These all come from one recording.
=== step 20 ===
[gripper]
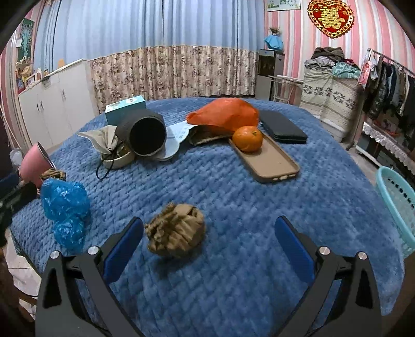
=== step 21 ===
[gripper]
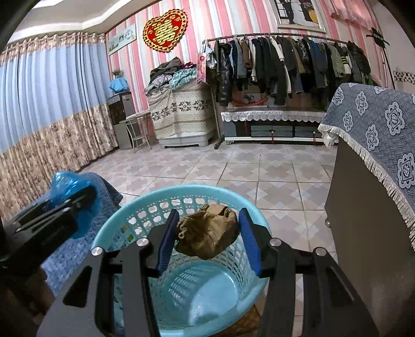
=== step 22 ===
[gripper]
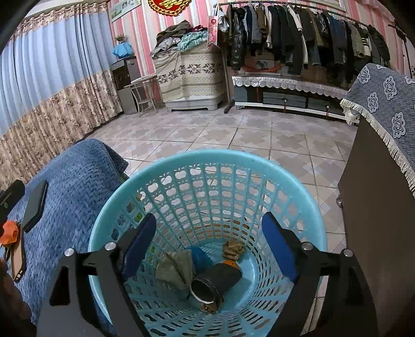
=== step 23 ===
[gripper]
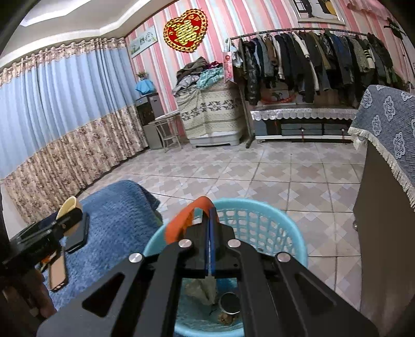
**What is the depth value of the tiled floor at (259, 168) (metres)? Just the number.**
1.3

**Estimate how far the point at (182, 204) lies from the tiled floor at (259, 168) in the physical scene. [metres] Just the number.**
0.7

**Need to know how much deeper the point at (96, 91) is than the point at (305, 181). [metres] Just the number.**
1.0

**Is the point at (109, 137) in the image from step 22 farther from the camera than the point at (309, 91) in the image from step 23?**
yes

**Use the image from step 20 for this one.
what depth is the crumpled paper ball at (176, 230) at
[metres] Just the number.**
0.1

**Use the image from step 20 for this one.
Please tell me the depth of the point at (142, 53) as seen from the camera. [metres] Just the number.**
1.6

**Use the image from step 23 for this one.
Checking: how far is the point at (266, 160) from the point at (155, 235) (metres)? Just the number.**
1.4

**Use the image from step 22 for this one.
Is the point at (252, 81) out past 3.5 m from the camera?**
no

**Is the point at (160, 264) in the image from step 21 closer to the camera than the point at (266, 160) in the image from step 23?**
yes

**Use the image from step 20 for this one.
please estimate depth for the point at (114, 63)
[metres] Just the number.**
1.5

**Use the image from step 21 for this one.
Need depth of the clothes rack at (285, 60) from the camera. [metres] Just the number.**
1.2

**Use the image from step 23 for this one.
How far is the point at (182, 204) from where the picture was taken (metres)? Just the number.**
1.2

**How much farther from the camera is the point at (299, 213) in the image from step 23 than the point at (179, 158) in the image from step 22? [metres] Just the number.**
0.6

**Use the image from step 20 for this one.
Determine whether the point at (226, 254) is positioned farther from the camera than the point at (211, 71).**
no

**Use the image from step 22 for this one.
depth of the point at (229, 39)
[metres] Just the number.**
1.2

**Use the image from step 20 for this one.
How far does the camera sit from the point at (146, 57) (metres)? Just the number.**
1.7

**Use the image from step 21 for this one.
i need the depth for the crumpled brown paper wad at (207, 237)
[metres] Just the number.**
0.1

